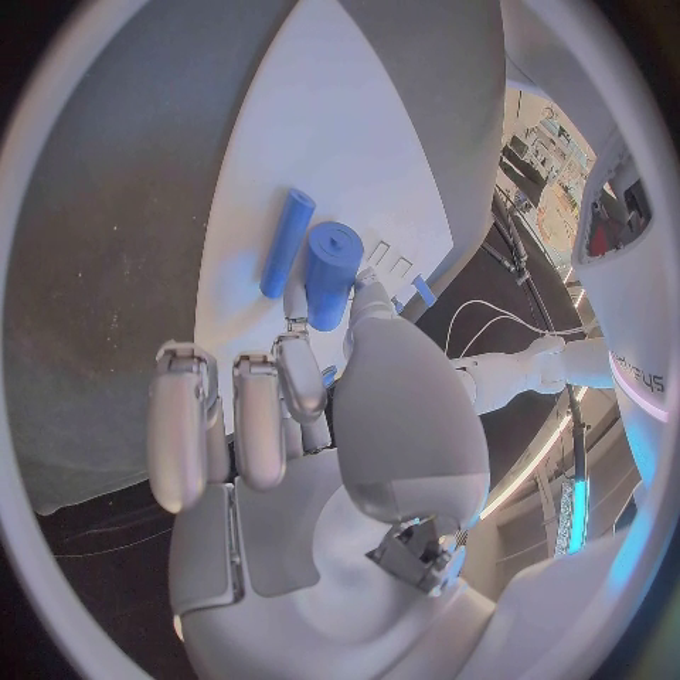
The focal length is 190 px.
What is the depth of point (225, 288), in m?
0.098
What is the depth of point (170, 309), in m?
0.086
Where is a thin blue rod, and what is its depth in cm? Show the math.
Location: (286, 241)
Edges: (273, 240), (299, 249)
Size in the image = √((299 - 273)² + (249 - 240)²) = 28 px
True size ≈ 1.3 cm
Depth = focal length · true size / size in the image = 190 · 1.3 / 28 = 8.8 cm
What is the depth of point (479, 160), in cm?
15.8
